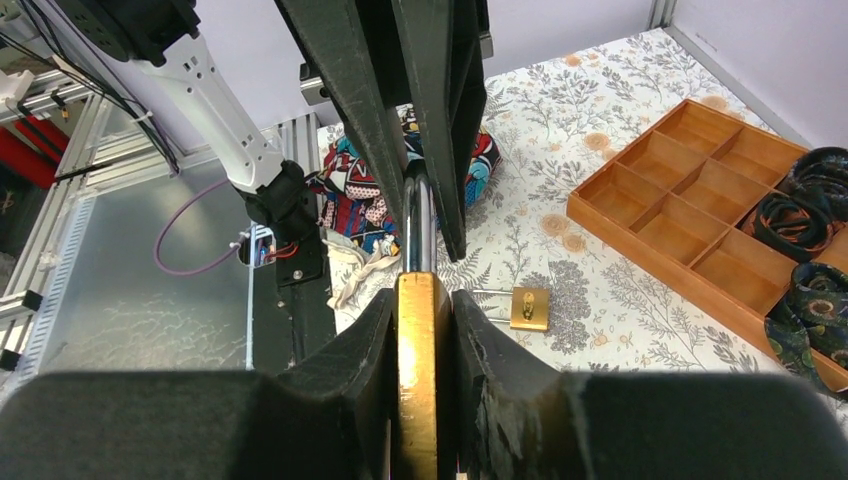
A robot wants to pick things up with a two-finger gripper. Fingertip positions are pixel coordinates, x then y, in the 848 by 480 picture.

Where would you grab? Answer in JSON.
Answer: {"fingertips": [[503, 308], [556, 314]]}

